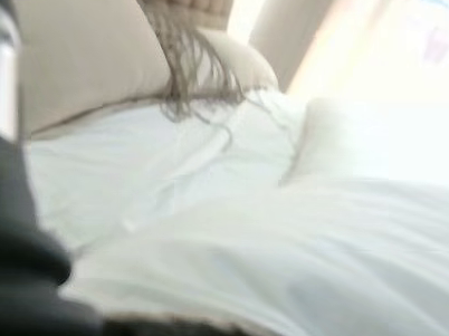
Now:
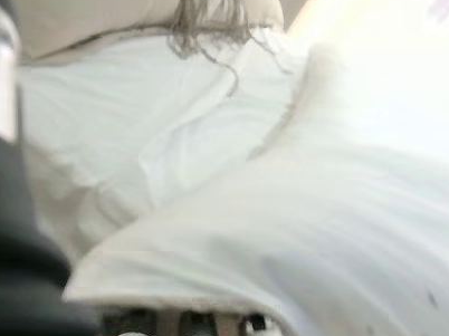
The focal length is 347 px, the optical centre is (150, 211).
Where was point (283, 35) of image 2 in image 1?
[278, 94]
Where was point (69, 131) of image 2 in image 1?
[56, 197]
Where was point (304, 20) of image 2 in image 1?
[300, 80]
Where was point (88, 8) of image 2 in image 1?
[79, 87]
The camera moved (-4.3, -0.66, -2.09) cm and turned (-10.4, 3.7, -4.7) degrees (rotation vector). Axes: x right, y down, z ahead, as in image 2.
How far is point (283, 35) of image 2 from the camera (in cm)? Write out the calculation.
In image 1: (278, 94)
Lens distortion: too large to triangulate
Depth ~ 154.9 cm
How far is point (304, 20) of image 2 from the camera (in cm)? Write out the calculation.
In image 1: (300, 80)
Lens distortion: too large to triangulate
Depth ~ 281.9 cm
